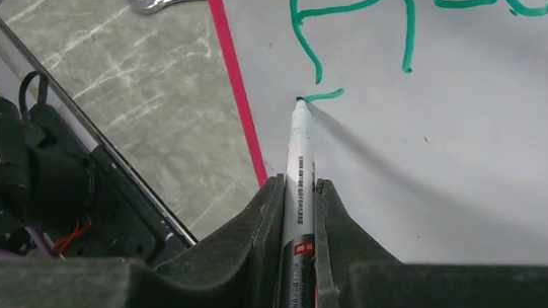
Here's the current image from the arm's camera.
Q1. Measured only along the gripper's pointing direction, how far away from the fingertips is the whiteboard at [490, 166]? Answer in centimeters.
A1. 2.6 centimeters

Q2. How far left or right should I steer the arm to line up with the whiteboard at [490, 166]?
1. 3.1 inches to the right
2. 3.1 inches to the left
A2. 1

